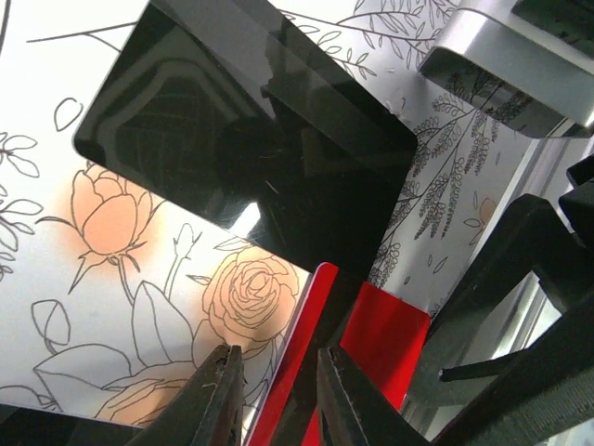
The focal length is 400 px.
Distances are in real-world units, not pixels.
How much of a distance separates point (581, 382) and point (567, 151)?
0.141 m

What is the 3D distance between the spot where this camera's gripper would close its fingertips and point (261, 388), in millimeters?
13

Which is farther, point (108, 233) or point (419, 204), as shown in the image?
point (419, 204)

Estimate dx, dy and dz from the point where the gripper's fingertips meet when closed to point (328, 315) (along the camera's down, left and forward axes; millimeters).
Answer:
(-8, -12, 18)

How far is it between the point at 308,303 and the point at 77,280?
0.058 m

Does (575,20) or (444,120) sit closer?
(575,20)

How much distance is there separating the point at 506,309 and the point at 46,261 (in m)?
0.164

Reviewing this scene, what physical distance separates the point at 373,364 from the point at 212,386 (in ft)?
0.227

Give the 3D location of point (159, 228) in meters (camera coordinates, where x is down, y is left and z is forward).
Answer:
(0.001, 0.030, 0.085)

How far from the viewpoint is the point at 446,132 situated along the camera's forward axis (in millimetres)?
140

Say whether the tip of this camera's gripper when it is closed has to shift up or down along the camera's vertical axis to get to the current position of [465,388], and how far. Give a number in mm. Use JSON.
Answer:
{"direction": "down", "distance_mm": 23}

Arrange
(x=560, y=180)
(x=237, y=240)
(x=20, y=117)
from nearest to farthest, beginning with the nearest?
(x=20, y=117)
(x=237, y=240)
(x=560, y=180)

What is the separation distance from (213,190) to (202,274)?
0.064 feet

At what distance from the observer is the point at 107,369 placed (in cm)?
8.1

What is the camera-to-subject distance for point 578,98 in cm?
9.1

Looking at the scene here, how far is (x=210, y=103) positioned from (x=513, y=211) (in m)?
0.106

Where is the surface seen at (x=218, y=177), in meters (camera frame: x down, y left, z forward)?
(-0.010, 0.018, 0.092)

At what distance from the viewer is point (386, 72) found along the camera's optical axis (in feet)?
0.398

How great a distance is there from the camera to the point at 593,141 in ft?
0.617

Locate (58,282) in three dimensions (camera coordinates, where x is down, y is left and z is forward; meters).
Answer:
(0.011, 0.046, 0.075)

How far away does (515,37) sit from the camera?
8.8 cm

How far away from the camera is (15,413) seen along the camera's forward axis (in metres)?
0.072

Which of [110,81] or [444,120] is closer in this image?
[110,81]

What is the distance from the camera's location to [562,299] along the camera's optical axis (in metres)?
0.132

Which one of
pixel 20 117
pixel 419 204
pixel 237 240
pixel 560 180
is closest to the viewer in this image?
pixel 20 117

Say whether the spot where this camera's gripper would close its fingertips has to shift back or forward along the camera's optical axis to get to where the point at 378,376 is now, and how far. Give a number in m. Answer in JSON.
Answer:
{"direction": "forward", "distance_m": 0.032}

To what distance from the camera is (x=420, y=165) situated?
133 mm
